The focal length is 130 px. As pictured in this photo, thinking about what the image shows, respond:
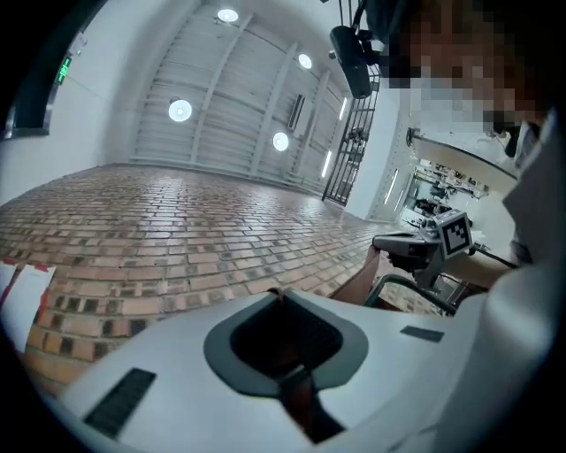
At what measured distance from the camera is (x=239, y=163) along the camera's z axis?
13.269 feet

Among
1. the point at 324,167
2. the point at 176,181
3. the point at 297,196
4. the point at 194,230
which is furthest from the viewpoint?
the point at 324,167

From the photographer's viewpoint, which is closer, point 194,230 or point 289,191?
point 194,230

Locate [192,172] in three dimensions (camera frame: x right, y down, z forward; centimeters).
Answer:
(-195.4, -109.0, 249.0)

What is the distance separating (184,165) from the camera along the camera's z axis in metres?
2.953

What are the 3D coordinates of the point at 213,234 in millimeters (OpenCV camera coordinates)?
(-347, 61, 632)

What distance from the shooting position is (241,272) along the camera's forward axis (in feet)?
1.514

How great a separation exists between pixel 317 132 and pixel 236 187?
488.9cm

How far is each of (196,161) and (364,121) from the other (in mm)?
5087

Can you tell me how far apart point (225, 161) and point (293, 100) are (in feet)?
11.221

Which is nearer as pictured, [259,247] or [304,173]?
[259,247]

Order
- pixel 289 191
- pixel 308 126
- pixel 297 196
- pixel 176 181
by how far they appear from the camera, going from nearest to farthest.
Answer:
1. pixel 176 181
2. pixel 297 196
3. pixel 289 191
4. pixel 308 126

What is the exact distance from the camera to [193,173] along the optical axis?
7.545ft

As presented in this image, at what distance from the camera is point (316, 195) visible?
4788 mm

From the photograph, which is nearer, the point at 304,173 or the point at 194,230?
the point at 194,230

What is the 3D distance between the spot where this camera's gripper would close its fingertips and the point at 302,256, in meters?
0.606

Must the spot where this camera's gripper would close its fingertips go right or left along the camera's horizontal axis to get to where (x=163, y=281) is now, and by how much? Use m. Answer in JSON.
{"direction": "left", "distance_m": 0.361}

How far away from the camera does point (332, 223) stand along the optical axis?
5.256 feet

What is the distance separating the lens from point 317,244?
886 mm

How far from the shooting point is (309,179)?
5832 mm

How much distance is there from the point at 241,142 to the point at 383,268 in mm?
4624

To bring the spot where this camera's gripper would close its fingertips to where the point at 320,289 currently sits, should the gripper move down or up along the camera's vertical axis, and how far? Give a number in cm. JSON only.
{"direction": "down", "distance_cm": 21.6}

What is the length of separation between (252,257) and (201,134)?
13.696ft

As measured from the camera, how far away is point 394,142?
96.93 inches

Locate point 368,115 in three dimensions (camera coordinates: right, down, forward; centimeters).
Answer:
(268.2, -332.1, 305.0)

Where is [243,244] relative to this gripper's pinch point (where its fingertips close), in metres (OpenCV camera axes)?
(-0.195, 0.057, 0.520)

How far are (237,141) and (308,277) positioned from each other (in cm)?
448.2
